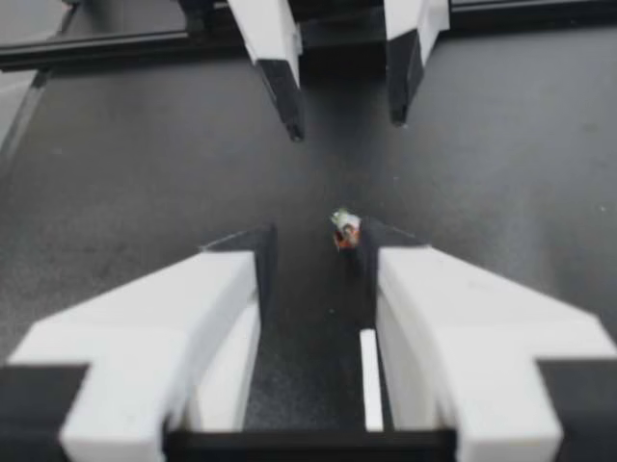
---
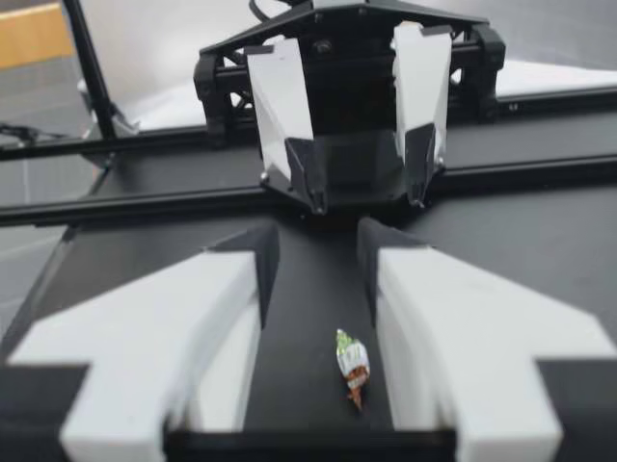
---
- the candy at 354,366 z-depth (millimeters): 447
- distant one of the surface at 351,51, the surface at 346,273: surface at 346,273
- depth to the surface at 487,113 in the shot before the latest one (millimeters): 526
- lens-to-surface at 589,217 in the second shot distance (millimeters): 599
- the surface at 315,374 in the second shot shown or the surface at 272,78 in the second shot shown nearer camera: surface at 272,78 in the second shot shown
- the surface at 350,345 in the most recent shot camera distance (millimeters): 470
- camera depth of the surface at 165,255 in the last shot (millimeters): 620
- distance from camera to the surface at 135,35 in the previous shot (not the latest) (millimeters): 632
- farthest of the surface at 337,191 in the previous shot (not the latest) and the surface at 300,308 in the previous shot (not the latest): surface at 337,191 in the previous shot (not the latest)
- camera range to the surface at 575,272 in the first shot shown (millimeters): 410
